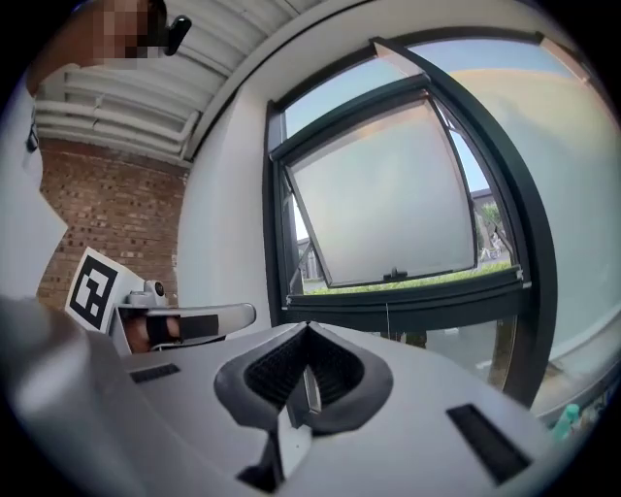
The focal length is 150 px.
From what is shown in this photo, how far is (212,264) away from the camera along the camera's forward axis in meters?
0.469

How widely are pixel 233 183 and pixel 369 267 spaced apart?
2.561 feet

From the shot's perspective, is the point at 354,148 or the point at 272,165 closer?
the point at 354,148

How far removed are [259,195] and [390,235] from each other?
67.8cm

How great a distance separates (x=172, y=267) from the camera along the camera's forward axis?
3.622 ft

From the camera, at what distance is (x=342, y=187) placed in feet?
2.348

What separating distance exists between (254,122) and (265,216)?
674 millimetres

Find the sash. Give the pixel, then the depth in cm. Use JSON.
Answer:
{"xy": [388, 204], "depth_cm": 62.6}

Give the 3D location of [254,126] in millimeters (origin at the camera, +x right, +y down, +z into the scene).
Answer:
(-340, -783, 730)

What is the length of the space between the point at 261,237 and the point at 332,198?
0.420 m

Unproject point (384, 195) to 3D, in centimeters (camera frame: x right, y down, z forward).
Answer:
(35.9, -26.2, 62.4)

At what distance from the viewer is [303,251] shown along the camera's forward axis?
80.4cm

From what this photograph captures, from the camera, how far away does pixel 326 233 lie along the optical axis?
0.830 metres

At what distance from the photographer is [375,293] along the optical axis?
41.8 centimetres

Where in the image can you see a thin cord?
(387,314)

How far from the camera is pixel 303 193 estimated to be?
2.733 ft

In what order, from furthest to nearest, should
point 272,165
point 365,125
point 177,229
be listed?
point 177,229
point 272,165
point 365,125

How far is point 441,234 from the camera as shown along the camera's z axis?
530mm

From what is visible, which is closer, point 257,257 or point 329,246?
point 257,257
